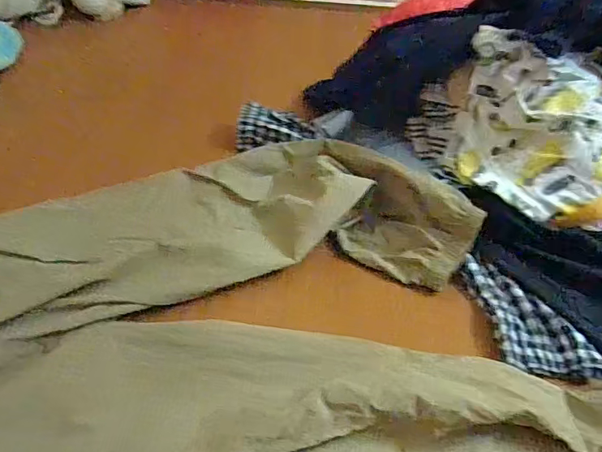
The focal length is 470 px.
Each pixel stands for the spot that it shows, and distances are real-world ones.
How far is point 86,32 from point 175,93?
232mm

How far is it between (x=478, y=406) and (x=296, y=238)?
260 mm

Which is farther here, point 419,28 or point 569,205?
point 419,28

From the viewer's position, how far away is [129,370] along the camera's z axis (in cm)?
41.1

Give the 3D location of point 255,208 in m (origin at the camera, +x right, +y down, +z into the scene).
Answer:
(-0.059, -0.024, 0.619)

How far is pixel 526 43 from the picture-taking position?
0.55m

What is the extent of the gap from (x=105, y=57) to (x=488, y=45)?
2.836ft

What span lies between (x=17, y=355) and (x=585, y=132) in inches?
24.99

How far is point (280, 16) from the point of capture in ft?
3.96

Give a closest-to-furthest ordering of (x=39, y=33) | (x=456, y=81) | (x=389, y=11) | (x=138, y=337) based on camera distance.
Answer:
(x=138, y=337), (x=456, y=81), (x=39, y=33), (x=389, y=11)

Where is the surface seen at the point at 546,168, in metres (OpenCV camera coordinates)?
(0.292, -0.068, 0.557)

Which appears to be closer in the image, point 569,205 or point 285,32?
point 569,205

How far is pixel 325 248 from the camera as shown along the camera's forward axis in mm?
563

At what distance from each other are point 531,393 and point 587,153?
0.972 feet

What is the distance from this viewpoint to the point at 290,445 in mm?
370

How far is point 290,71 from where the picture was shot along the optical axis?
1.19 m

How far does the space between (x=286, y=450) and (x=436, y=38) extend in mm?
533

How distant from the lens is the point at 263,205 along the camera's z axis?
620 millimetres

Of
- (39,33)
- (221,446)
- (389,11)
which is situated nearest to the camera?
(221,446)

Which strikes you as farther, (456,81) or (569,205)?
(456,81)

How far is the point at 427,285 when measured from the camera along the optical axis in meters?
0.55

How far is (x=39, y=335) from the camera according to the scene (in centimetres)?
43.7

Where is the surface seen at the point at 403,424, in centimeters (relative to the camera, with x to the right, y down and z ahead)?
(8.5, 16.4, 39.1)
